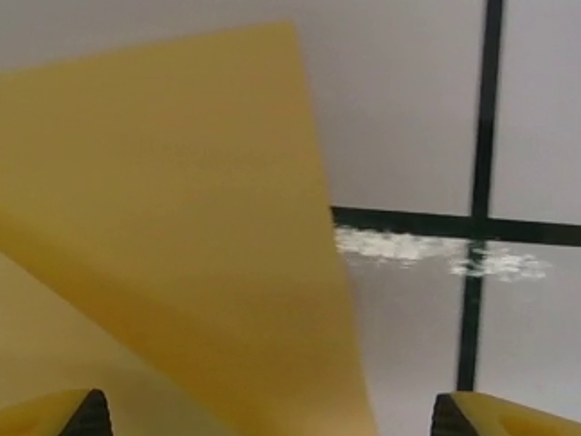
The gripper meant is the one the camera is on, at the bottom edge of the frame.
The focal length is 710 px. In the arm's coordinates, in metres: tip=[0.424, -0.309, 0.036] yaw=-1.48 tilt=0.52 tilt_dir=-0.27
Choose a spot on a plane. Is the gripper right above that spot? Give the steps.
Plane: pixel (159, 251)
Spot straight below the gripper: (239, 372)
Gap right in the image ≈ -0.013 m
Gap up in the image ≈ 0.020 m
Image right, in the arm's axes = (cos(yaw), sin(yaw)) = (cos(-1.48), sin(-1.48)) = (0.091, -0.996)
Image up, in the arm's axes = (-sin(yaw), cos(yaw)) = (0.996, 0.091)
Move = gap right * image right + gap up * image up = -0.013 * (0.091, -0.996) + 0.020 * (0.996, 0.091) = (0.019, 0.015) m
New position = tip + move = (0.424, -0.309) + (0.019, 0.015) = (0.443, -0.294) m
Length of the move = sqrt(0.019^2 + 0.015^2) = 0.024 m
Lined up (within 0.02 m)? 0.024 >= 0.02, so no
